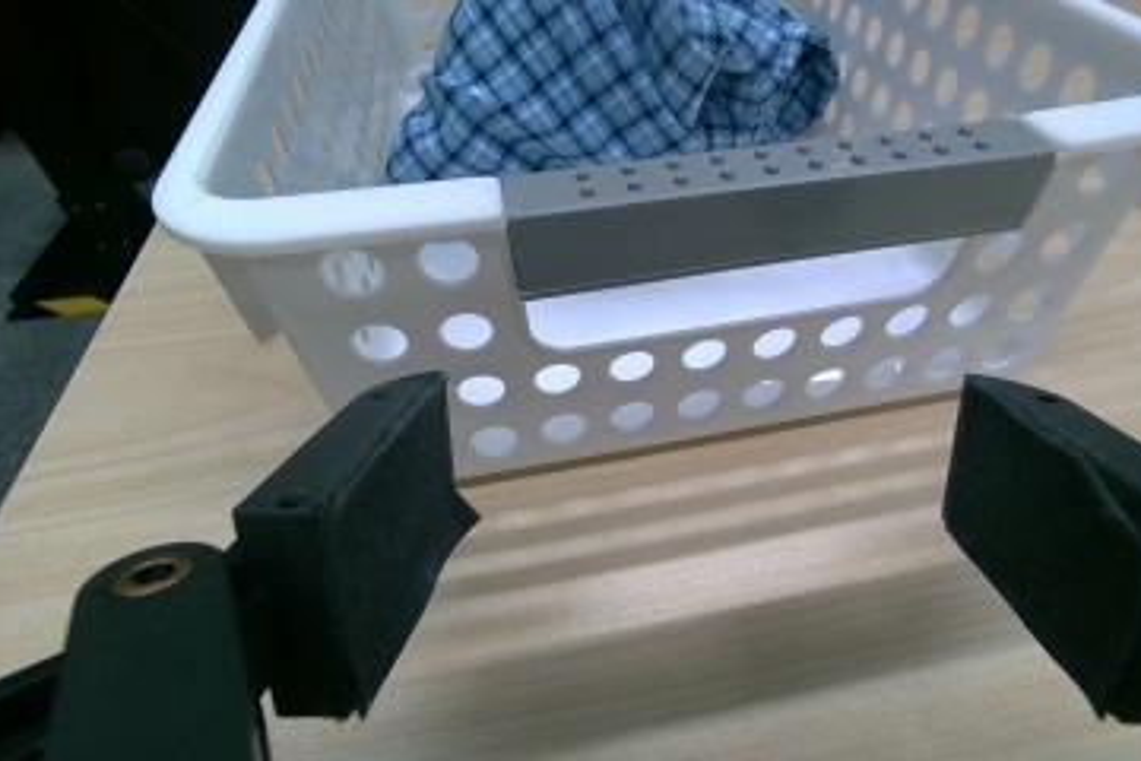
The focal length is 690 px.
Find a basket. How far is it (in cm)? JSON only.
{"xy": [521, 274], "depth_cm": 9.1}
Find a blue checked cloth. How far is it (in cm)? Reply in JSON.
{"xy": [572, 84], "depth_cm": 17.5}
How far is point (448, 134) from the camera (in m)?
0.18
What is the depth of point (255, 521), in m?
0.06
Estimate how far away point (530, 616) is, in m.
0.13
